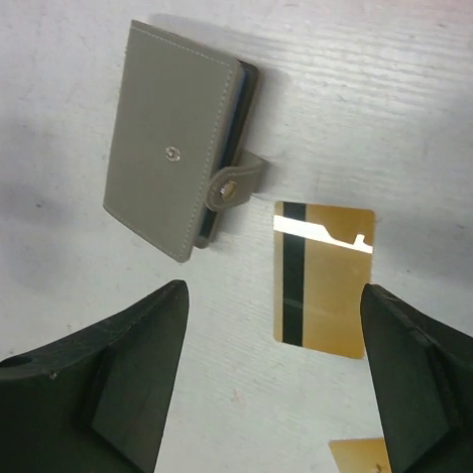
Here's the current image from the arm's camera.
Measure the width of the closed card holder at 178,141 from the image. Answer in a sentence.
A grasp on the closed card holder at 178,141 requires a jaw opening of about 84 millimetres.
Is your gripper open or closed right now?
My gripper is open.
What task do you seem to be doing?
Probably picking up a card.
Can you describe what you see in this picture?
A grey card holder with a snap strap lies on a pale wood-grain surface near a gold card with a black stripe, with part of another gold item at the bottom edge and two dark gripper fingers in front.
